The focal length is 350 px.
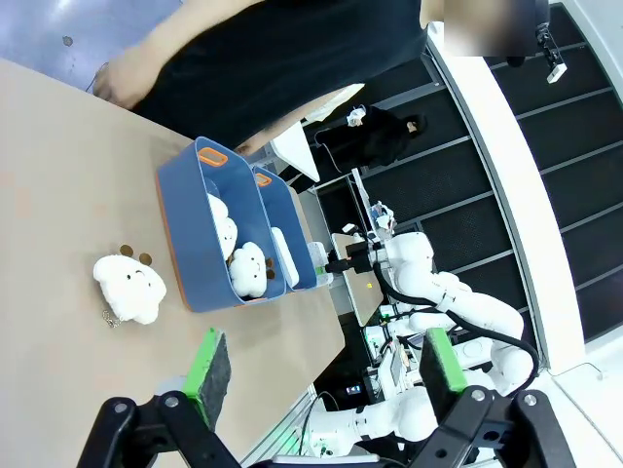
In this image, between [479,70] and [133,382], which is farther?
[479,70]

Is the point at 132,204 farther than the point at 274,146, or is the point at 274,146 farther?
the point at 274,146

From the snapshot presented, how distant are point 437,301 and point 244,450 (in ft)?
1.95

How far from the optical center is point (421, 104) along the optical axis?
466.5cm

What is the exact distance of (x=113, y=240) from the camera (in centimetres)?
41.4

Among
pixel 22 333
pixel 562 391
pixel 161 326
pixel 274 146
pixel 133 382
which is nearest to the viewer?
pixel 22 333

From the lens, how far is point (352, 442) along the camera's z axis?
986 millimetres

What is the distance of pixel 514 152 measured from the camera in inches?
159.92

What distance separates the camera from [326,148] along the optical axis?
10.918ft

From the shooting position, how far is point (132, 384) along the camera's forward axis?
362 mm

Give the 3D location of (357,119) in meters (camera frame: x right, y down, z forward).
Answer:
(0.446, -1.137, 3.214)

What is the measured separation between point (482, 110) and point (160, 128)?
467.5 cm

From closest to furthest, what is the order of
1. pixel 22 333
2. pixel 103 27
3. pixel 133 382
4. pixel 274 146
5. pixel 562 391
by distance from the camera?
pixel 22 333, pixel 133 382, pixel 274 146, pixel 103 27, pixel 562 391

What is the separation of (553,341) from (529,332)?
0.42m

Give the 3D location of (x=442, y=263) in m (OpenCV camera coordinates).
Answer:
(1.919, 0.356, 4.912)

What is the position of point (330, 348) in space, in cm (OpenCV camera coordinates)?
(6.0, 33.4, 104.6)

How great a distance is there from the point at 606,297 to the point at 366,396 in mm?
3817

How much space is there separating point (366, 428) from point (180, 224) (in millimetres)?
841

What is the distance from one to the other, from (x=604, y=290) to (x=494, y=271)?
172.0 centimetres

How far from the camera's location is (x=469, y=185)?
14.950 feet

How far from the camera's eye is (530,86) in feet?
12.76

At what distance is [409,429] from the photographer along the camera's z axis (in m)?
0.89

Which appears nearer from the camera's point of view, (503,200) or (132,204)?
(132,204)
